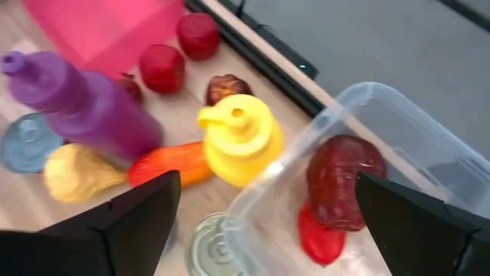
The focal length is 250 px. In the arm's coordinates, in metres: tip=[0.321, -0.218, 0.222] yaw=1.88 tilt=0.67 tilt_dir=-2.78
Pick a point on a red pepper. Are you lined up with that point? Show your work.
Red pepper: pixel (322, 240)
Spot straight below the gripper: (264, 196)
Offset right in the picture ≈ 0.066 m
Offset up in the picture ≈ -0.040 m
Picture right, in the arm's axes = (cos(yaw), sin(yaw)) = (cos(1.88), sin(1.88)) = (-0.304, 0.953)
Picture up, in the arm's axes = (-sin(yaw), cos(yaw)) = (-0.953, -0.304)
Move = offset right · picture right + offset up · picture up = 0.066 · (-0.304, 0.953) + (-0.040) · (-0.953, -0.304) = (0.018, 0.075) m
Goal = tip + move = (0.321, -0.218) + (0.018, 0.075) = (0.339, -0.143) m
Length of the move = √(0.018² + 0.075²) = 0.077 m
Lined up (within 0.02 m)? 0.077 ≥ 0.02, so no
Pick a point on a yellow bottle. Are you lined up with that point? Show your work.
Yellow bottle: pixel (243, 138)
Spot straight below the gripper: (264, 196)
Offset right in the picture ≈ -0.013 m
Offset up in the picture ≈ 0.035 m
Picture right, in the arm's axes = (cos(yaw), sin(yaw)) = (cos(1.88), sin(1.88)) = (-0.304, 0.953)
Picture up, in the arm's axes = (-sin(yaw), cos(yaw)) = (-0.953, -0.304)
Move = offset right · picture right + offset up · picture up = -0.013 · (-0.304, 0.953) + 0.035 · (-0.953, -0.304) = (-0.029, -0.023) m
Goal = tip + move = (0.321, -0.218) + (-0.029, -0.023) = (0.292, -0.241) m
Length of the move = √((-0.029)² + (-0.023)²) = 0.037 m
Lined up (within 0.02 m)? 0.037 ≥ 0.02, so no
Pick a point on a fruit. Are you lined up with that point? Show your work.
Fruit: pixel (162, 66)
Spot straight below the gripper: (264, 196)
Offset right in the picture ≈ -0.126 m
Offset up in the picture ≈ 0.173 m
Picture right, in the arm's axes = (cos(yaw), sin(yaw)) = (cos(1.88), sin(1.88)) = (-0.304, 0.953)
Picture up, in the arm's axes = (-sin(yaw), cos(yaw)) = (-0.953, -0.304)
Move = offset right · picture right + offset up · picture up = -0.126 · (-0.304, 0.953) + 0.173 · (-0.953, -0.304) = (-0.127, -0.173) m
Goal = tip + move = (0.321, -0.218) + (-0.127, -0.173) = (0.194, -0.391) m
Length of the move = √((-0.127)² + (-0.173)²) = 0.215 m
Lined up (within 0.02 m)? 0.215 ≥ 0.02, so no
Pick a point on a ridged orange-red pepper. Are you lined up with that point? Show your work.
Ridged orange-red pepper: pixel (182, 157)
Spot straight below the gripper: (264, 196)
Offset right in the picture ≈ -0.096 m
Offset up in the picture ≈ 0.054 m
Picture right, in the arm's axes = (cos(yaw), sin(yaw)) = (cos(1.88), sin(1.88)) = (-0.304, 0.953)
Picture up, in the arm's axes = (-sin(yaw), cos(yaw)) = (-0.953, -0.304)
Move = offset right · picture right + offset up · picture up = -0.096 · (-0.304, 0.953) + 0.054 · (-0.953, -0.304) = (-0.022, -0.108) m
Goal = tip + move = (0.321, -0.218) + (-0.022, -0.108) = (0.299, -0.326) m
Length of the move = √((-0.022)² + (-0.108)²) = 0.110 m
Lined up (within 0.02 m)? 0.110 ≥ 0.02, so no
